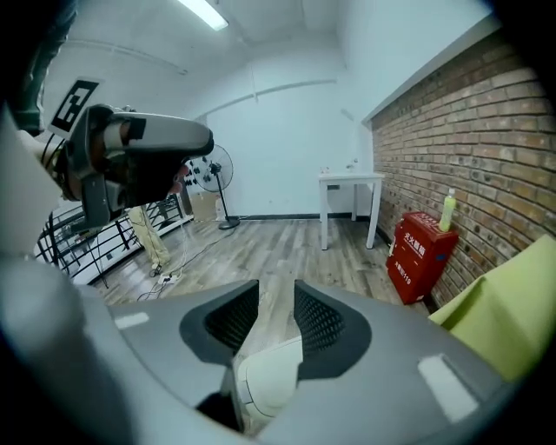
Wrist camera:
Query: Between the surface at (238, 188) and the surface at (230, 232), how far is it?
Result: approx. 0.80 metres
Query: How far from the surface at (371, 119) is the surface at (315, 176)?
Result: approx. 1.09 metres
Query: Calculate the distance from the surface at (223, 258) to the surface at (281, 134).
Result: approx. 1.85 metres
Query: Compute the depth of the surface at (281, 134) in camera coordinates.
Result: approx. 1.74 metres
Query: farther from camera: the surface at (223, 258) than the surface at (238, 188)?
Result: nope
